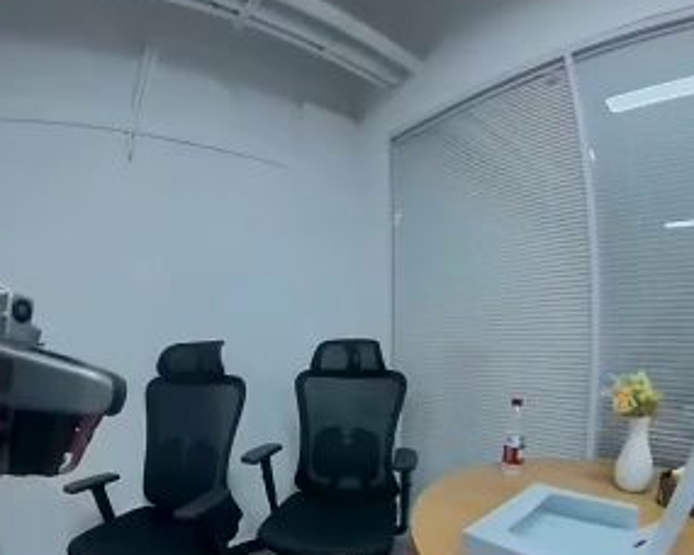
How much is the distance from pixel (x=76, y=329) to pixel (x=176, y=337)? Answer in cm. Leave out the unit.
43.7
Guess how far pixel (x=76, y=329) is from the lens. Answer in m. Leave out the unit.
1.366
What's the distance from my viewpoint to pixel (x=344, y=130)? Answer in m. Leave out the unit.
2.457
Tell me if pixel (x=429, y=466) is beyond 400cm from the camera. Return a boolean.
false
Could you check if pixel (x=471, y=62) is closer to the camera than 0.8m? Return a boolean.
false
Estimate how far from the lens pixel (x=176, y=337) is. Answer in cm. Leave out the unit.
160.4
